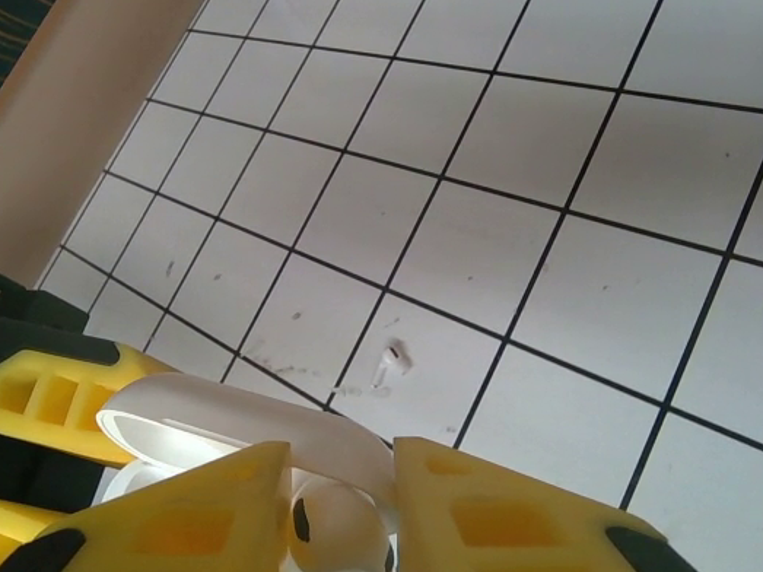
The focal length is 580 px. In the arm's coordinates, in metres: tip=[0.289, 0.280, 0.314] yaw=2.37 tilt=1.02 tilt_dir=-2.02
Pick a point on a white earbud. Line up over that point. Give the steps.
White earbud: at (345, 543)
Spot straight below the gripper: (343, 470)
Gap right in the image ≈ -0.001 m
Gap up in the image ≈ -0.011 m
Image right, in the arm's axes = (cos(yaw), sin(yaw)) = (cos(2.37), sin(2.37)) = (-0.717, 0.697)
Image up, in the arm's axes = (-sin(yaw), cos(yaw)) = (-0.697, -0.717)
Move = gap right × image right + gap up × image up = -0.001 × (-0.717, 0.697) + (-0.011) × (-0.697, -0.717) = (0.008, 0.007) m
Target = tip + move = (0.289, 0.280) + (0.008, 0.007) = (0.297, 0.287) m
Distance to move = √(0.008² + 0.007²) = 0.011 m
Lined up before moving (within 0.02 m)? 0.011 < 0.02, so yes
